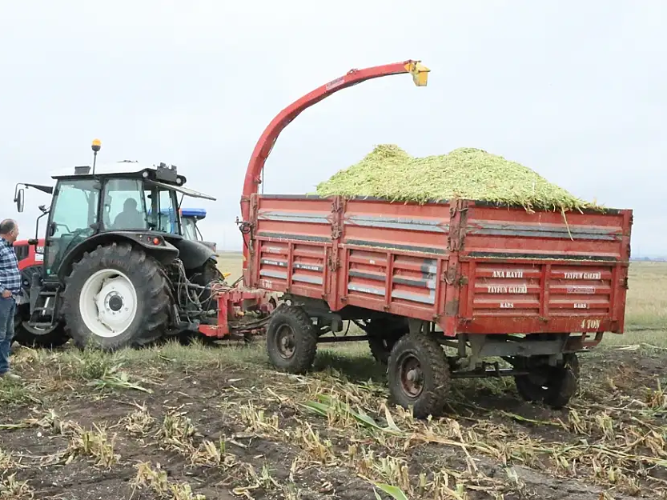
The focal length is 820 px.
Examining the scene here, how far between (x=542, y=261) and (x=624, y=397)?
1910 millimetres

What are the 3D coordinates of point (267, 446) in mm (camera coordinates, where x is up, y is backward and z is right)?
(-1409, -5868, -470)

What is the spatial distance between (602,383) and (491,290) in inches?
104

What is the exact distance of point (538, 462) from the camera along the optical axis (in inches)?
230

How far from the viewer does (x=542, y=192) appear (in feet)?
23.9

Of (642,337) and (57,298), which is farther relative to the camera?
(642,337)

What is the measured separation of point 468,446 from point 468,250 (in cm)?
162

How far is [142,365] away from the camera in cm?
848

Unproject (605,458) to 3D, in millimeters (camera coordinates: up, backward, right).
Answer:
(-1497, -5981, 1947)

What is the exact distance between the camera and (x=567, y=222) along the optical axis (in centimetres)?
730

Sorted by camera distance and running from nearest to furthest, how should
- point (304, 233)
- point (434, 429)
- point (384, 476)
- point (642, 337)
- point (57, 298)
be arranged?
point (384, 476) → point (434, 429) → point (304, 233) → point (57, 298) → point (642, 337)

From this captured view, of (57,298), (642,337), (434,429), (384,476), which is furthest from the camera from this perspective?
(642,337)

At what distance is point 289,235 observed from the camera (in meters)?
8.83

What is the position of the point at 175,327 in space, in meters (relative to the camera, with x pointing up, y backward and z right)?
(-0.96, -10.07, -1.94)

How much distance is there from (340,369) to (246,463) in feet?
12.8

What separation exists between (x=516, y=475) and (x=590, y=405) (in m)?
2.82

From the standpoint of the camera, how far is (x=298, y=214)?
8.70 m

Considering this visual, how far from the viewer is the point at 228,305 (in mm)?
9892

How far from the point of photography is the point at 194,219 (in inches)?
469

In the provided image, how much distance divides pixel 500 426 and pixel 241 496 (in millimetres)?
2663

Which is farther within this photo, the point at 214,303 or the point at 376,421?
the point at 214,303

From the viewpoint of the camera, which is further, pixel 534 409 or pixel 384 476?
pixel 534 409

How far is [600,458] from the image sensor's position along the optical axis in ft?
19.6
